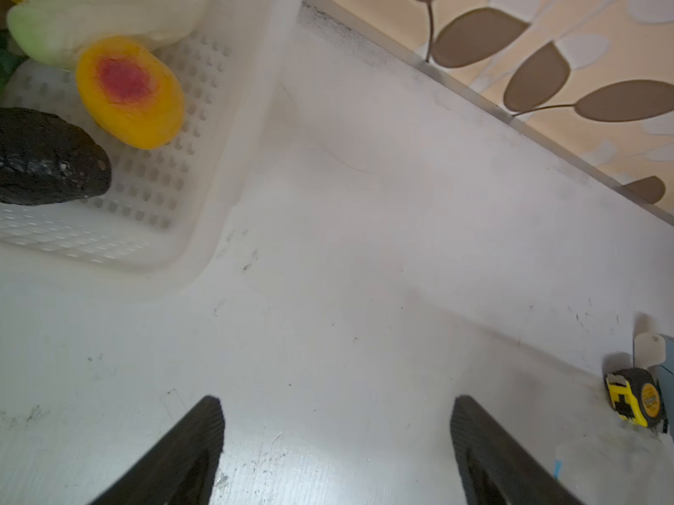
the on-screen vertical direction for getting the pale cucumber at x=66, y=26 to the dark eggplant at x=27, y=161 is down
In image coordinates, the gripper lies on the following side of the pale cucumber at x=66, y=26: right.
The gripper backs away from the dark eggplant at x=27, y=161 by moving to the right.
